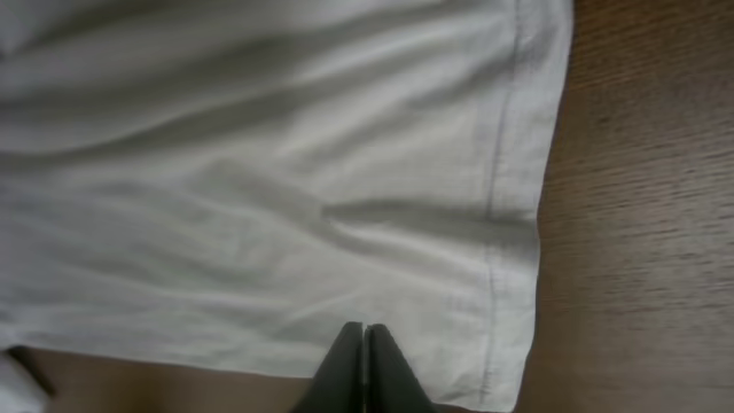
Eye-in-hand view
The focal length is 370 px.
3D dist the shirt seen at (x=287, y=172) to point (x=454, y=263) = 93 mm
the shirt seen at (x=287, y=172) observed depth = 183 mm
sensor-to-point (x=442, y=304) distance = 193 mm
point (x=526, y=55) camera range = 135 mm
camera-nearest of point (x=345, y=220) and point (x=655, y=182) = point (x=655, y=182)
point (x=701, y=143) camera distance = 133 mm
